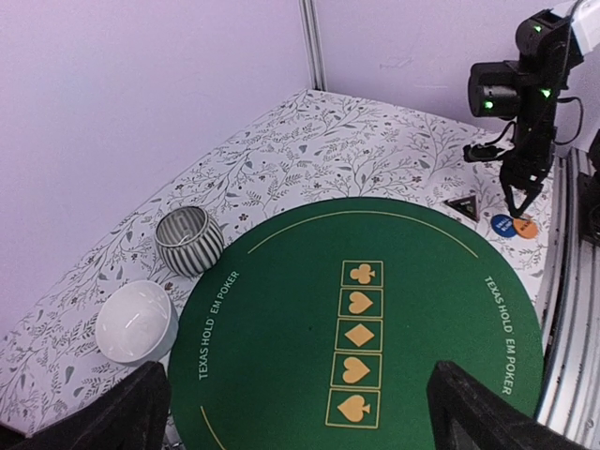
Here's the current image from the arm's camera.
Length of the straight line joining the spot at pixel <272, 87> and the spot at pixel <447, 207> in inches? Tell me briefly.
Straight line: 21.8in.
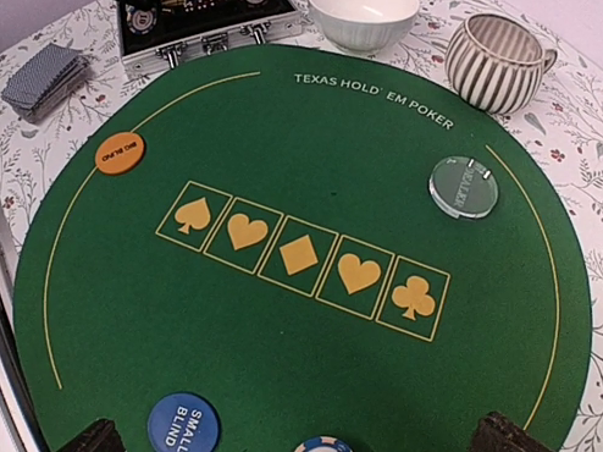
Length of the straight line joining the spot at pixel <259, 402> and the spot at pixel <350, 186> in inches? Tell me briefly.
Straight line: 7.2in.
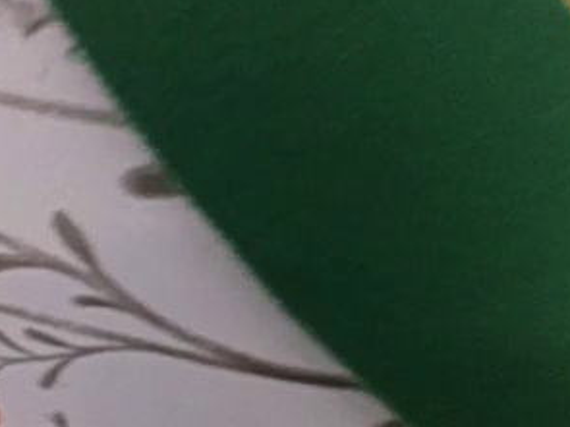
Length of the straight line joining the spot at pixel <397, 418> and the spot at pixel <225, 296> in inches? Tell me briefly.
Straight line: 0.8in.
